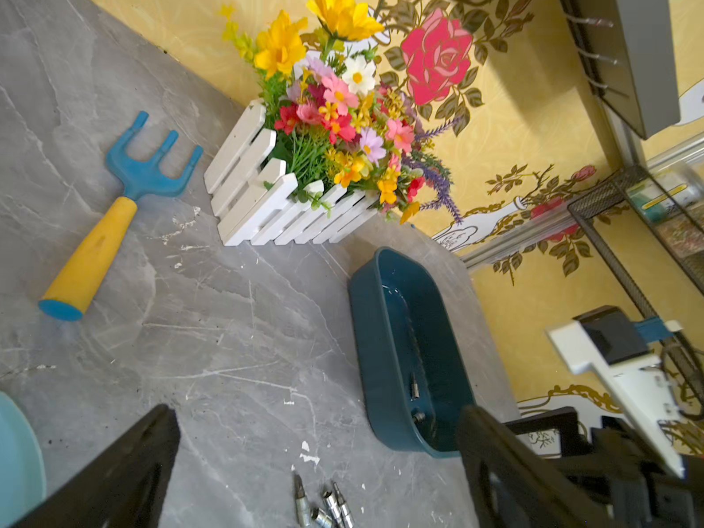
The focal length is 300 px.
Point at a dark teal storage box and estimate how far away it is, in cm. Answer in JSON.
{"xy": [401, 323], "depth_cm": 47.8}
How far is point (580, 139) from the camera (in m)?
0.596
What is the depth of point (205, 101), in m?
0.413
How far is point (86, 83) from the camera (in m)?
0.302
